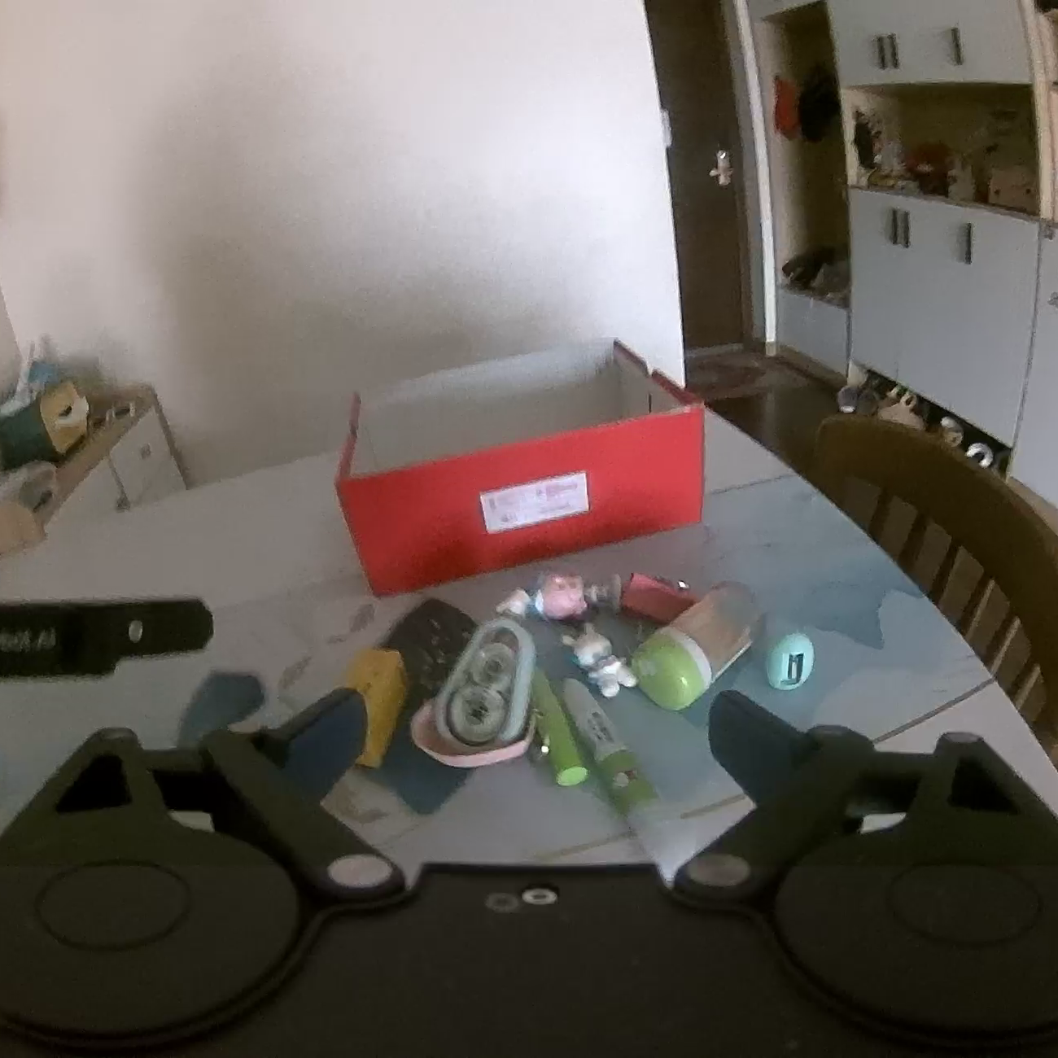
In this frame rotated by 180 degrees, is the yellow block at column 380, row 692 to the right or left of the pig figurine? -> right
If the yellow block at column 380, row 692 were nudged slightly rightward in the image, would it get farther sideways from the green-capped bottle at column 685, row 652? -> no
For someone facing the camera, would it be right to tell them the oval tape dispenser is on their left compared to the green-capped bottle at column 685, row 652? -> no
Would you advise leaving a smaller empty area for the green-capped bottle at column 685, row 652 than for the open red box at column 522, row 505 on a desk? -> yes
